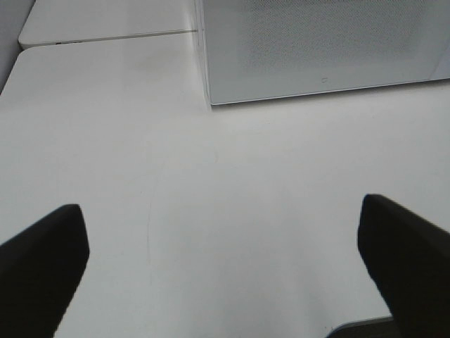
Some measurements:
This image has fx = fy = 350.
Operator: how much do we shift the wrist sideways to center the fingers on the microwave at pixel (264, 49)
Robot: 6.1 cm right
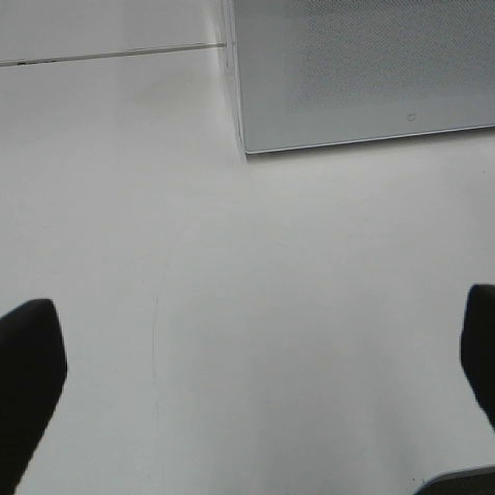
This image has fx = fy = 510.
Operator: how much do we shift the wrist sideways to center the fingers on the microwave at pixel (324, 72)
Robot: 6.1 cm right
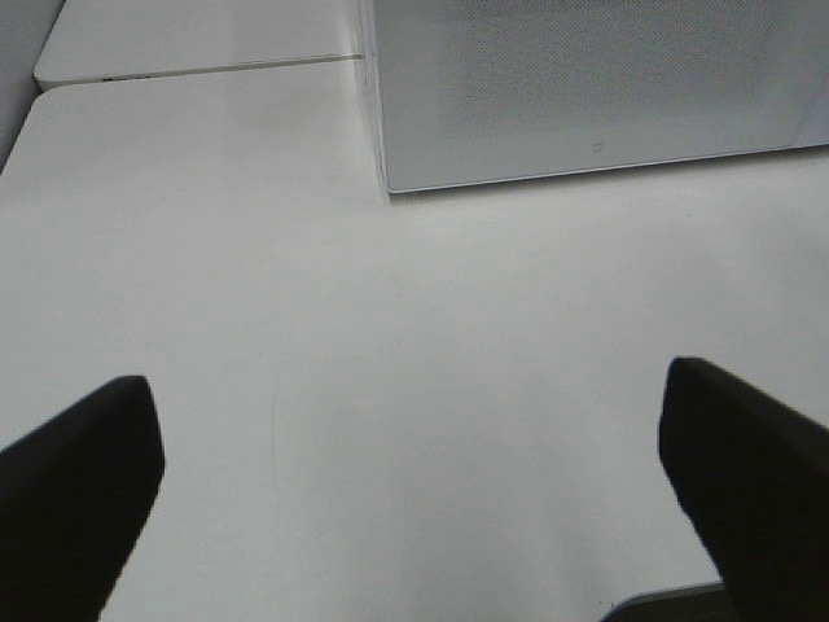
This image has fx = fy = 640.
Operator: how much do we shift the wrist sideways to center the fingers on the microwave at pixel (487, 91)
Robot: 6.1 cm right
